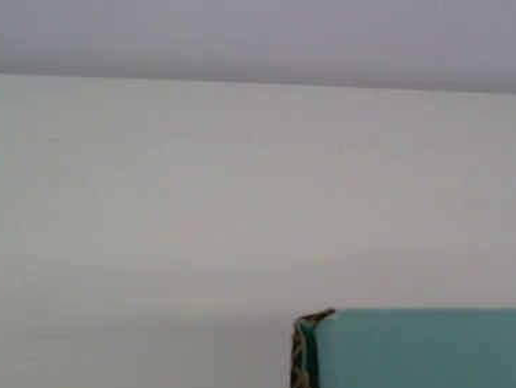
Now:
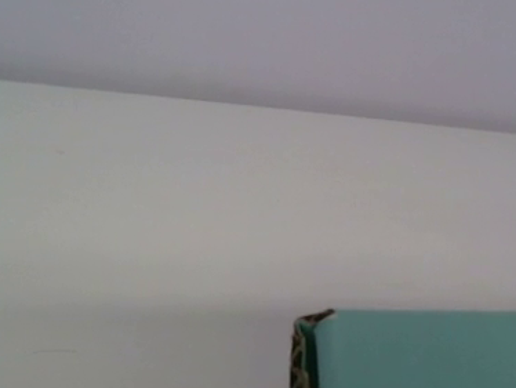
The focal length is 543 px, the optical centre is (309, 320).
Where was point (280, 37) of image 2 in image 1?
[278, 9]
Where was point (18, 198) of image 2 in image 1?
[17, 186]
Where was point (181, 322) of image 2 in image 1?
[183, 301]
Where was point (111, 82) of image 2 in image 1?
[109, 68]
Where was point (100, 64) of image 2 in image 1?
[96, 50]
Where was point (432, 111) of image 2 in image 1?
[441, 76]
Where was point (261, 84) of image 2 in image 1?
[261, 60]
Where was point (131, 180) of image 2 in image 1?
[130, 162]
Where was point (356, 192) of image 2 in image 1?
[363, 162]
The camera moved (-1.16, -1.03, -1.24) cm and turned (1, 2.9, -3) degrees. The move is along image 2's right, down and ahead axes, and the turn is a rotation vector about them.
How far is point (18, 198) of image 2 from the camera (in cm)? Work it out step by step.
Match in image 1: (17, 186)
Lens distortion: small
Corrected for the turn = (17, 186) rotated by (-1, -2.9, 3) degrees = (-11, 176)
Parallax in x = -11 - 18 = -29 px
Pixels from centre = -11 - 309 = -320 px
Depth = (focal length * move right - pixels from centre * move ahead) / parallax = (543 * (-1.16) - (-320) * (-1.24)) / (-29) = (-629.88 - 396.8) / (-29) = -1026.68 / (-29) = 35.4 cm
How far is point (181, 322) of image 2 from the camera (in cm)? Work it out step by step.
Match in image 1: (183, 301)
Lens distortion: small
Corrected for the turn = (183, 301) rotated by (-1, -2.9, 3) degrees = (155, 303)
Parallax in x = 155 - 181 = -26 px
Pixels from centre = 155 - 309 = -154 px
Depth = (focal length * move right - pixels from centre * move ahead) / parallax = (543 * (-1.16) - (-154) * (-1.24)) / (-26) = (-629.88 - 190.96) / (-26) = -820.84 / (-26) = 31.6 cm
